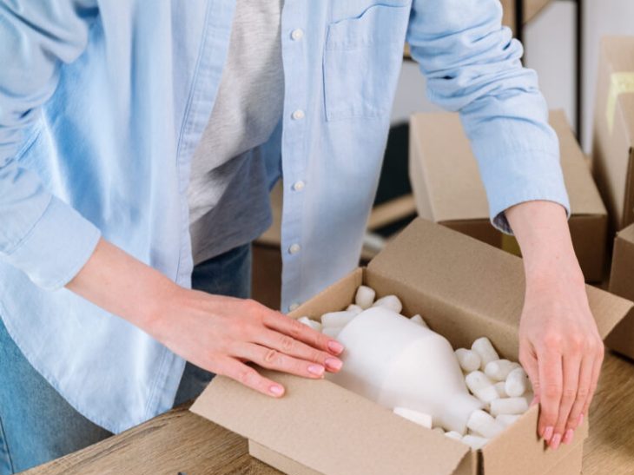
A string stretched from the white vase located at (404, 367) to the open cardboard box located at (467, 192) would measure 0.45 meters.
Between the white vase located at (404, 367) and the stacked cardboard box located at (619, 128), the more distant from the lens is the stacked cardboard box.
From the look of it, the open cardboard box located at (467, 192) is 1.93 meters from the camera.
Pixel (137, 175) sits 1.65 meters from the camera.
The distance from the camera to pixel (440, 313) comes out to 1.65 meters.
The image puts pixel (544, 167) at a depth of 1.69 meters.
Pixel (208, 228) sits 1.88 meters from the camera.
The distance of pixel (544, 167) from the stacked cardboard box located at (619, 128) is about 0.26 meters.
